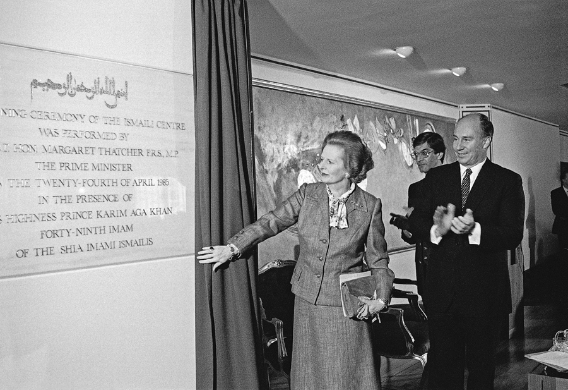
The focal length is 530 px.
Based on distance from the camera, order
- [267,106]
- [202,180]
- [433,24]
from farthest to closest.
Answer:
[267,106] > [433,24] > [202,180]

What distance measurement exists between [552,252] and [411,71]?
26.1 ft

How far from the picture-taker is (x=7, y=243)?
7.14 feet

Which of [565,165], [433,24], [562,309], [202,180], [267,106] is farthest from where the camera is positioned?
[565,165]

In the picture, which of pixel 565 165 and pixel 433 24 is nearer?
pixel 433 24

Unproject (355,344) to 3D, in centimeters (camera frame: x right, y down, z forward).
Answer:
(35, 74, 263)

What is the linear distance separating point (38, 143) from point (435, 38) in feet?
10.5

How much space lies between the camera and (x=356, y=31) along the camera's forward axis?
404 cm

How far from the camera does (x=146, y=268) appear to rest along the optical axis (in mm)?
2643

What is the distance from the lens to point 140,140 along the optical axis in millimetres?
2633

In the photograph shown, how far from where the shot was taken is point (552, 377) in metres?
2.54

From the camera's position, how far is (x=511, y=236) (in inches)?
104

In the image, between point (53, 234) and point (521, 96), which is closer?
point (53, 234)

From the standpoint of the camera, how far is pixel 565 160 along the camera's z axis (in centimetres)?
1277

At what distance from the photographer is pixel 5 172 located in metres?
2.18

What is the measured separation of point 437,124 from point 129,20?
5.73 meters

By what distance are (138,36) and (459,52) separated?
10.4 feet

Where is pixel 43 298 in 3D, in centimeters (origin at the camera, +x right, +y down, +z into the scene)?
(-102, 44, 227)

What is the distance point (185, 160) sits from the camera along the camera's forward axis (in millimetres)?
2844

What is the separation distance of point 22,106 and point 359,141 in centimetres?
158

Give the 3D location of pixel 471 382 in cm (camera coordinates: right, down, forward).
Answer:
(97, 96, 274)

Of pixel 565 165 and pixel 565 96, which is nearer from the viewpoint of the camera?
pixel 565 96

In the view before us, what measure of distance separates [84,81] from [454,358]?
2307 mm
